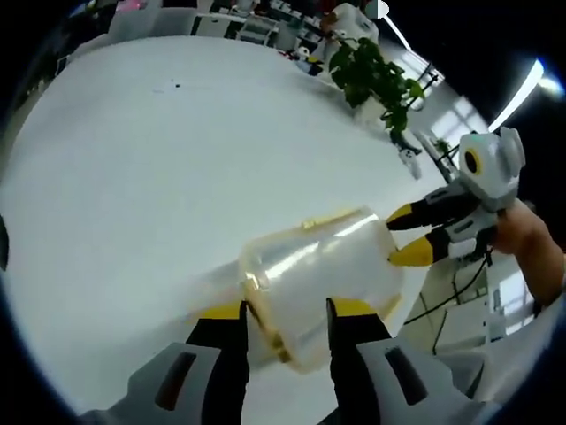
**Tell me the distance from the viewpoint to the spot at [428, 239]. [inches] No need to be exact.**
around 6 inches

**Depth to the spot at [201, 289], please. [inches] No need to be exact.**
around 6 inches

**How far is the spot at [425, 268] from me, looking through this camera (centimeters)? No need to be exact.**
around 36 centimeters

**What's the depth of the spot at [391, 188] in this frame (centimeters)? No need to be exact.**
around 44 centimeters

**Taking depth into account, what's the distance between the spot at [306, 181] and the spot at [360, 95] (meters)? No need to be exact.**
around 0.45 meters

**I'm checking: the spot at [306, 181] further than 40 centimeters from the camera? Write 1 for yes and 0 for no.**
0

